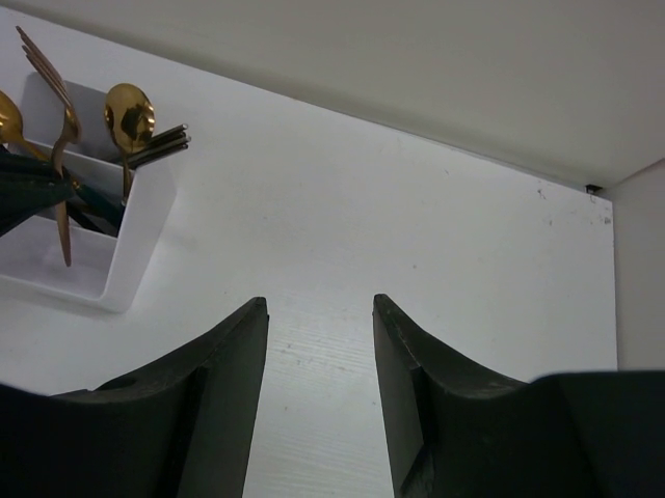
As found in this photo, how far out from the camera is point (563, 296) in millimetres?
489

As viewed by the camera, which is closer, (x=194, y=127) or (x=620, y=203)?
(x=194, y=127)

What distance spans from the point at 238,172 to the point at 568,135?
0.39 metres

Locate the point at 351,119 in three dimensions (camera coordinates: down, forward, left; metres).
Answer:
(-0.163, 0.505, -0.021)

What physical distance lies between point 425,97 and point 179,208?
303 mm

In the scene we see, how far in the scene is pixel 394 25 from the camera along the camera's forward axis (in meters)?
0.39

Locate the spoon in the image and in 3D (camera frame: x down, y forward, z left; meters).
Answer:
(130, 109), at (-0.097, 0.276, 0.138)

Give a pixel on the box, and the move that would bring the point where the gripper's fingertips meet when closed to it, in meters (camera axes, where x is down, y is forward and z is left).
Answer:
[135,244], offset (-0.026, 0.202, 0.166)

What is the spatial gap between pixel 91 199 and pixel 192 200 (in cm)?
10.3

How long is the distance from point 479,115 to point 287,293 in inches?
12.15

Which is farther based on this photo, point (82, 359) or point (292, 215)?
point (292, 215)

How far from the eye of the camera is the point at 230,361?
0.10 meters

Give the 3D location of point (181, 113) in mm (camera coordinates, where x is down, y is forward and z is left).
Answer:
(-157, 462, 173)

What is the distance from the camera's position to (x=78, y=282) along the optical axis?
381 mm

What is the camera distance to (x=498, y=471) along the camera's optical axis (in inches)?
1.83

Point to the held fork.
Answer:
(62, 135)

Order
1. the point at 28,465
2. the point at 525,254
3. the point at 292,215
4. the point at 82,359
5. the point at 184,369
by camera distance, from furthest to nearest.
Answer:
the point at 525,254 > the point at 292,215 > the point at 82,359 > the point at 184,369 > the point at 28,465

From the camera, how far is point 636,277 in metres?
0.49

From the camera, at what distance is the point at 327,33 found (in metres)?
0.42

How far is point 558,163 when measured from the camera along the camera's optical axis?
0.54 metres
